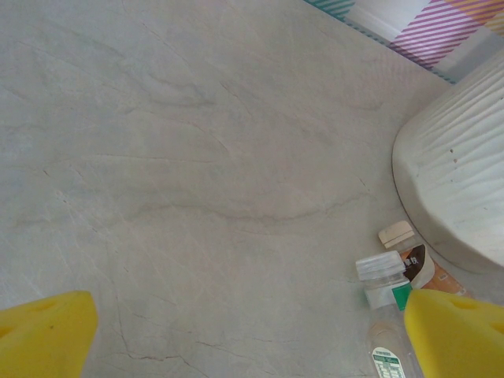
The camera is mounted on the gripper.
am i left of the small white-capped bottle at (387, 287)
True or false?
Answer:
true
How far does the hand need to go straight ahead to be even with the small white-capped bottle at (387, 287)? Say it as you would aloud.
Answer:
one hundred thirty-four millimetres
